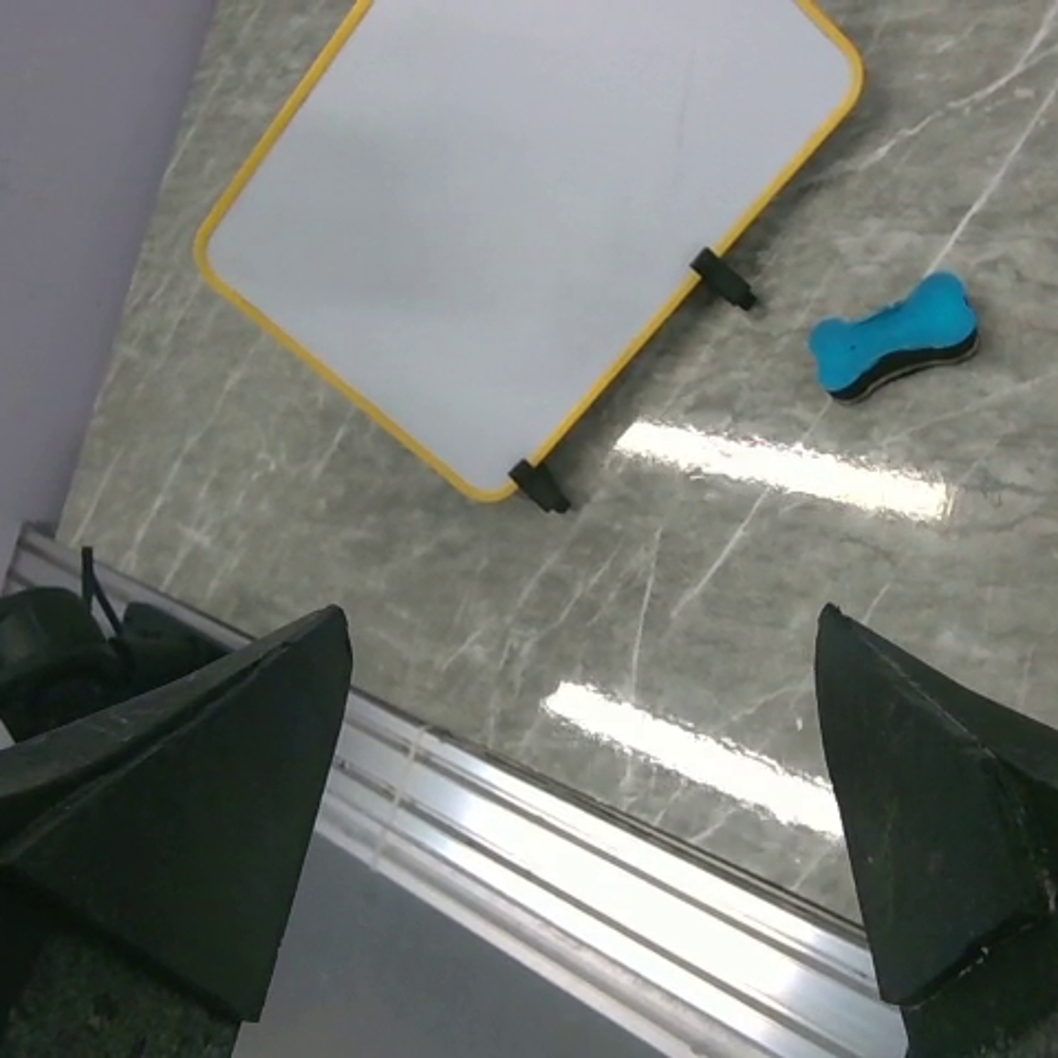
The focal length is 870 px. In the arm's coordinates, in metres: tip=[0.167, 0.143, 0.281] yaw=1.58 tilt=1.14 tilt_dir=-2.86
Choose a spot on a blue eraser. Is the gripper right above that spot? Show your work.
Blue eraser: pixel (926, 329)
Going straight down, the gripper lands at: (923, 665)
Error right in the picture ≈ 0.015 m
Error up in the picture ≈ 0.148 m
Picture right, in the arm's axes = (cos(yaw), sin(yaw)) = (cos(1.58), sin(1.58)) = (-0.009, 1.000)
Picture up, in the arm's axes = (-sin(yaw), cos(yaw)) = (-1.000, -0.009)
Move = error right * picture right + error up * picture up = 0.015 * (-0.009, 1.000) + 0.148 * (-1.000, -0.009) = (-0.148, 0.014) m
Target = tip + move = (0.167, 0.143) + (-0.148, 0.014) = (0.019, 0.157) m
Length of the move = sqrt((-0.148)^2 + 0.014^2) = 0.149 m
Lined up (within 0.02 m)? 0.149 >= 0.02, so no
